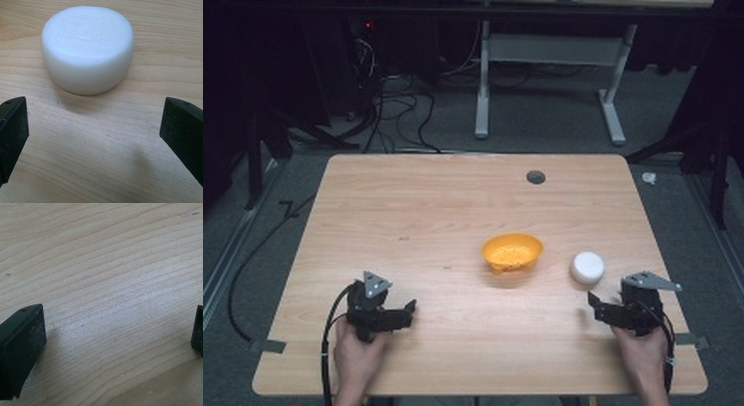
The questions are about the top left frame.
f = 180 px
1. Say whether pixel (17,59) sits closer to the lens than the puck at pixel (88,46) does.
no
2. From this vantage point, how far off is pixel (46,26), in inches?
~5 in
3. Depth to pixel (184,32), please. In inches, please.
~7 in
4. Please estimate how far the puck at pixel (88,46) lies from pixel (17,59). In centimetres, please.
~8 cm
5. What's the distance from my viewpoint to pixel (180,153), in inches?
~3 in
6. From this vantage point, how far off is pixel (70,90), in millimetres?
~132 mm
